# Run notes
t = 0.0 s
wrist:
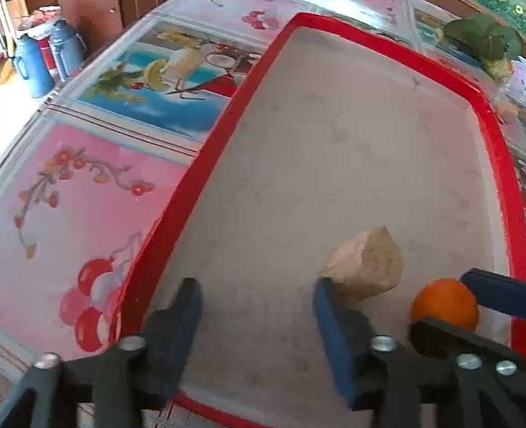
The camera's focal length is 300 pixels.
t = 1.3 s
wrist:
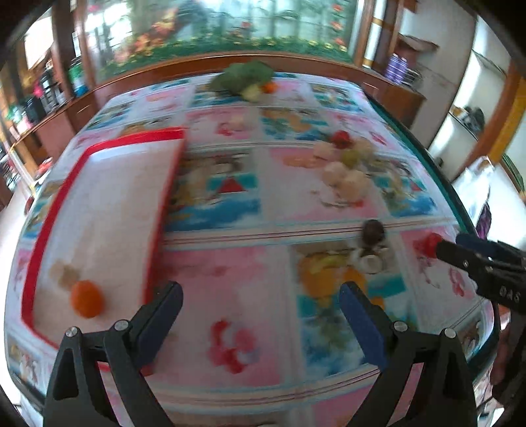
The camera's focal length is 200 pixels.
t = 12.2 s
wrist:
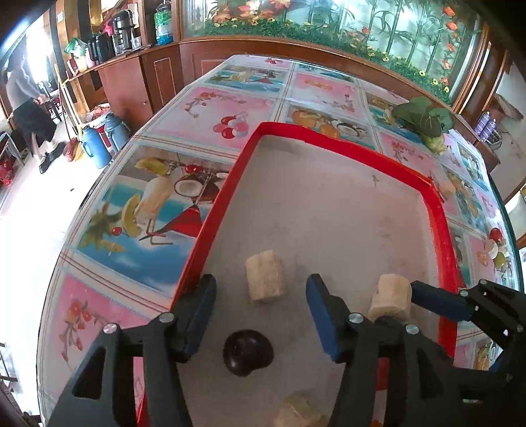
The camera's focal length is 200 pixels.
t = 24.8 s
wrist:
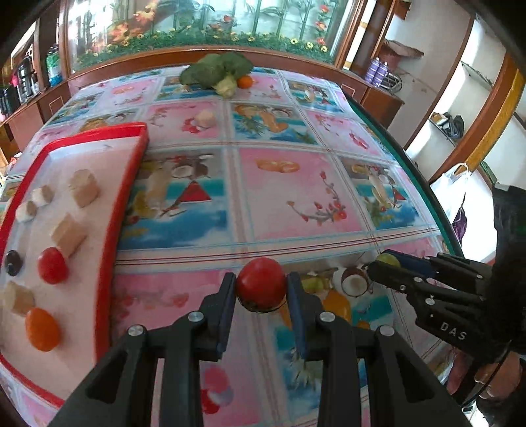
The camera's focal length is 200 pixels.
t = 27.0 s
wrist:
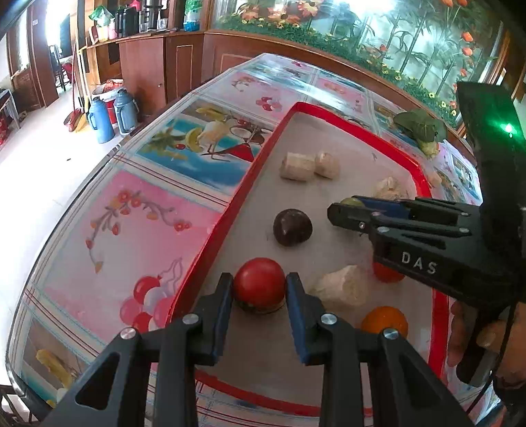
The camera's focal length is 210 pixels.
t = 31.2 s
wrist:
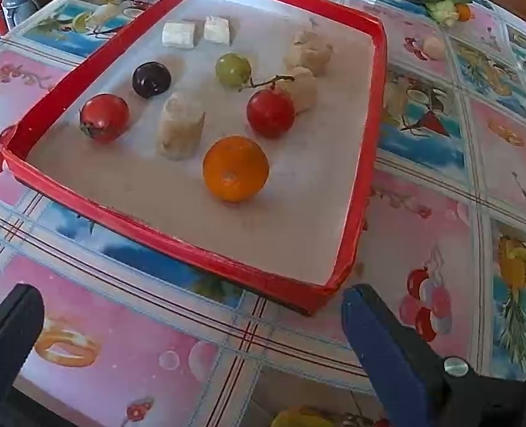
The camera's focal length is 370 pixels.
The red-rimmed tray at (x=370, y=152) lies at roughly 0.217 m from the camera.
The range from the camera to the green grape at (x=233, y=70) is 0.249 m.
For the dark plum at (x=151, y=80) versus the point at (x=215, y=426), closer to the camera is the point at (x=215, y=426).
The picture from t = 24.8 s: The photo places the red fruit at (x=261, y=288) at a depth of 0.105 m.
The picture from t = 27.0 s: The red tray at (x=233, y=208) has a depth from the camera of 0.138 m.
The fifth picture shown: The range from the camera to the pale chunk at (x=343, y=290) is 0.105 m.
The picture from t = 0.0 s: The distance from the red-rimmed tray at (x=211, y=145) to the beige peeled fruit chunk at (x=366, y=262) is 0.090 m.
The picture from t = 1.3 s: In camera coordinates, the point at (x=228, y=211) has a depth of 0.206 m.
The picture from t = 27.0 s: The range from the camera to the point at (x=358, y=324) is 0.126 m.
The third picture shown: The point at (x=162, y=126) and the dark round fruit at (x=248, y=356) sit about 0.235 m from each other.
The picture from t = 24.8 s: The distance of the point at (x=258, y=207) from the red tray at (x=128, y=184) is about 0.126 m.
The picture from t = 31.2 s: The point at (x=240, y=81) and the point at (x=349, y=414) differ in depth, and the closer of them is the point at (x=349, y=414).
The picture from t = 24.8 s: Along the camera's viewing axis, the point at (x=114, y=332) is 0.105 m out.
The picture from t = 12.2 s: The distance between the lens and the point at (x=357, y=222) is 0.155 m.
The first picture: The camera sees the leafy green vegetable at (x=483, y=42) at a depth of 0.293 m.
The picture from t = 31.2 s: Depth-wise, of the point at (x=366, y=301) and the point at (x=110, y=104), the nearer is the point at (x=366, y=301).
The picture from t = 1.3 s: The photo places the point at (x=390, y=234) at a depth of 0.201 m.
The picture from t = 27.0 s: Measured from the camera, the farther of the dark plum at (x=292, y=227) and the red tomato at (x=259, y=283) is the dark plum.
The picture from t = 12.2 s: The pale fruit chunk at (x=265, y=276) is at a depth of 0.109 m.
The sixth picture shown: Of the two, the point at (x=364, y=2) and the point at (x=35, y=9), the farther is the point at (x=35, y=9).
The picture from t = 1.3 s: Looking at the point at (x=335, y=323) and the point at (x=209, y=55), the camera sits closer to the point at (x=335, y=323).
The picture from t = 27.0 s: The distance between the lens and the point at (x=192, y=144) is 0.192 m.
